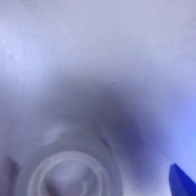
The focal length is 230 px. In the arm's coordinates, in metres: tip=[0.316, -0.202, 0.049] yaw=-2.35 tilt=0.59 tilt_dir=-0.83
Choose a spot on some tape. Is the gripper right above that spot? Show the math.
Tape: pixel (69, 174)
Going straight down, the gripper lands at: (83, 152)
Offset right in the image ≈ -0.007 m
Offset up in the image ≈ -0.011 m
Image right, in the arm's axes = (cos(yaw), sin(yaw)) = (cos(-2.35), sin(-2.35)) = (-0.703, -0.711)
Image up, in the arm's axes = (-sin(yaw), cos(yaw)) = (0.711, -0.703)
Move = offset right × image right + offset up × image up = -0.007 × (-0.703, -0.711) + (-0.011) × (0.711, -0.703) = (-0.003, 0.013) m
Goal = tip + move = (0.316, -0.202) + (-0.003, 0.013) = (0.313, -0.189) m
Length of the move = √((-0.003)² + 0.013²) = 0.013 m
Lined up (within 0.02 m)? 0.013 < 0.02, so yes
